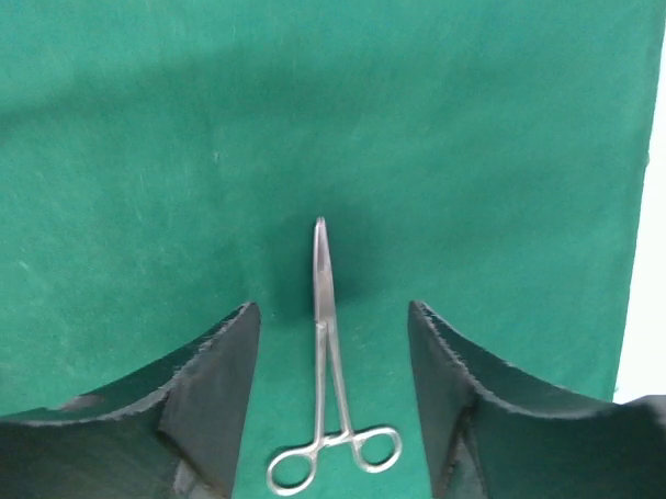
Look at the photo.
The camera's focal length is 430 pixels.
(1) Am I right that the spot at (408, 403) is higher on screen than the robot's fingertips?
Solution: no
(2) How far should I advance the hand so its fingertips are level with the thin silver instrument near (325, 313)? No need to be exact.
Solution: 2 centimeters
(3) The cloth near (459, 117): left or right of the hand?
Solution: right
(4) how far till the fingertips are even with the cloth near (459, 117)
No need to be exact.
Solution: 7 centimeters
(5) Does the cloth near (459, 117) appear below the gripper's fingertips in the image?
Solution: no
